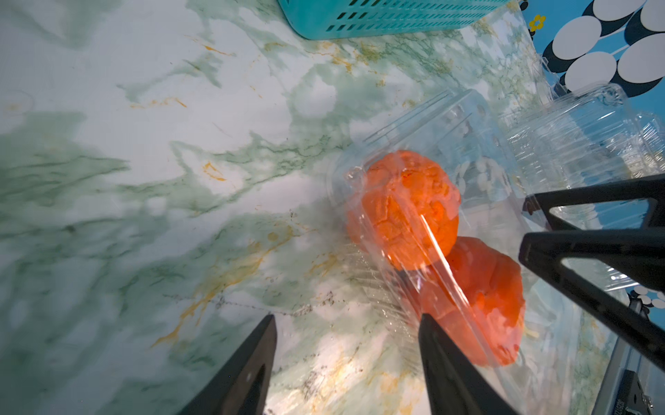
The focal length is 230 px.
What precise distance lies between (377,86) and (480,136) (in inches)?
6.61

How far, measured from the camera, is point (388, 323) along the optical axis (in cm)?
16.3

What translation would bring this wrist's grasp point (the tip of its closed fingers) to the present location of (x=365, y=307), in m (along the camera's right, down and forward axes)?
(0.015, 0.020, 0.061)

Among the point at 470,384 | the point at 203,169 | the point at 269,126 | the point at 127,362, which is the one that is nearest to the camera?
the point at 470,384

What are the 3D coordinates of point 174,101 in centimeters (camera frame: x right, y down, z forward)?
(-9.1, -4.7, 12.5)

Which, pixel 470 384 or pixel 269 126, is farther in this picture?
pixel 269 126

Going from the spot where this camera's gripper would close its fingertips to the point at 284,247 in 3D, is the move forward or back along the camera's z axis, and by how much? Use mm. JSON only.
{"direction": "forward", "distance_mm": 43}

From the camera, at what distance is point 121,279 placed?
0.10m

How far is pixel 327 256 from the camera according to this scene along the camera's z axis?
0.15m

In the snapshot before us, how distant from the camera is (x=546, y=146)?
418mm

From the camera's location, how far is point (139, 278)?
102 millimetres

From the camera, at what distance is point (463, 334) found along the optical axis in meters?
0.13

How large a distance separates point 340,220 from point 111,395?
12.7 cm

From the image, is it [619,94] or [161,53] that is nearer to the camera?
[161,53]

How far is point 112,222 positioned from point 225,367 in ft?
0.28

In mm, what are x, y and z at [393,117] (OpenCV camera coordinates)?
(46, -68, 217)

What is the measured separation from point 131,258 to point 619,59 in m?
0.82

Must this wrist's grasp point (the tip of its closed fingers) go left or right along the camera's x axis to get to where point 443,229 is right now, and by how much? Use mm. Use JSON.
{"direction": "right", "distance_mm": 57}

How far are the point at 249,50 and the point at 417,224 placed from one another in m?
0.15

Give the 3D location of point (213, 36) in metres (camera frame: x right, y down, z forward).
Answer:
(-0.081, -0.092, 0.144)

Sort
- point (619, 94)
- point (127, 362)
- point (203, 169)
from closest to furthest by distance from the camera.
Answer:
1. point (127, 362)
2. point (203, 169)
3. point (619, 94)

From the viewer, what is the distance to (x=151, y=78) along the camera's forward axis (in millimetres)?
122

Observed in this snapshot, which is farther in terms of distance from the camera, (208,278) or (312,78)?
(312,78)

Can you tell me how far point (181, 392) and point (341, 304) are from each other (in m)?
0.09

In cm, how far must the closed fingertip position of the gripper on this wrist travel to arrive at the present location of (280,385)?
6.0

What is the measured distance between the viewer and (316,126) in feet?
0.56

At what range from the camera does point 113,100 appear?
0.365 feet
